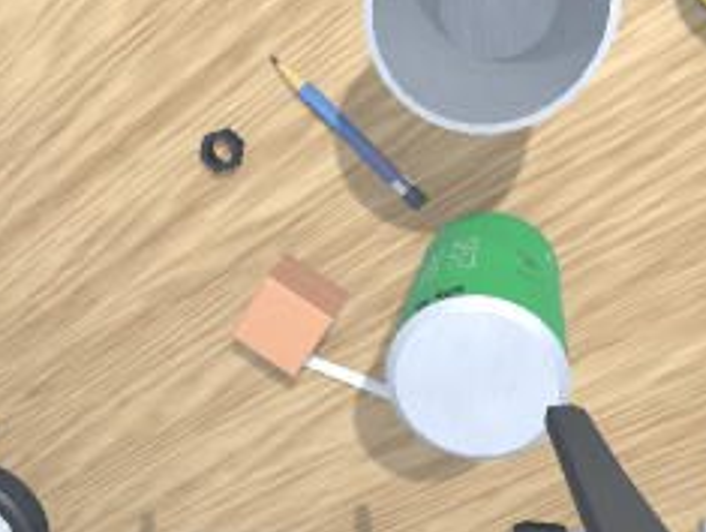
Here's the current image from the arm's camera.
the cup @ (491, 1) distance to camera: 0.366 m.
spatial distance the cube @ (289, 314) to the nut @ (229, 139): 0.091 m.
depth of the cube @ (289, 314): 0.395 m.
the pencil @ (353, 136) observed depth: 0.392 m.
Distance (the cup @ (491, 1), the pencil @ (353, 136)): 0.086 m.
